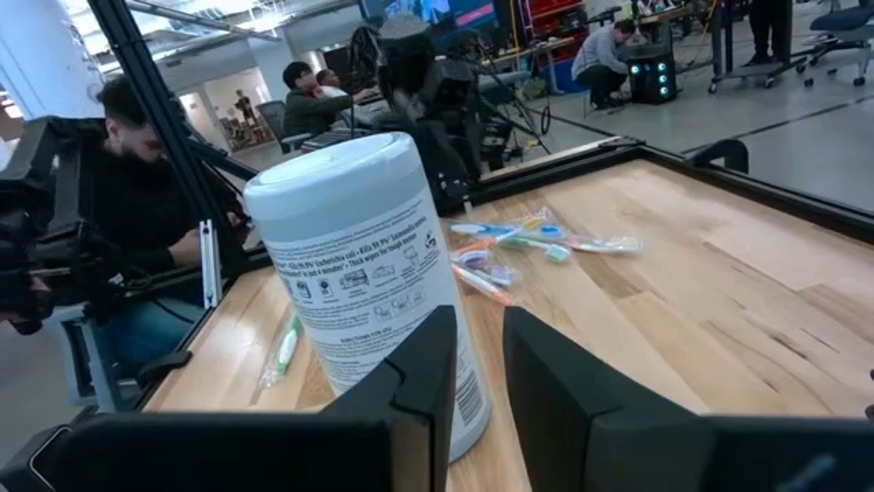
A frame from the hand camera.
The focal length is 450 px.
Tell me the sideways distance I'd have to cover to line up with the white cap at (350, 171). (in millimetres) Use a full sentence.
With respect to the gripper tips, the lateral displacement of the white cap at (350, 171) is 55 mm to the left.
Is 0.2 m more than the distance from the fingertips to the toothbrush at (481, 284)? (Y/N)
N
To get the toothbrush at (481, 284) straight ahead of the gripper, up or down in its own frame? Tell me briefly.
It's down in the gripper's frame.
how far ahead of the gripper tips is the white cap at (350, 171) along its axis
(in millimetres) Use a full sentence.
Moving straight along its axis, the tool tip reaches the level of the white cap at (350, 171) after 129 mm.
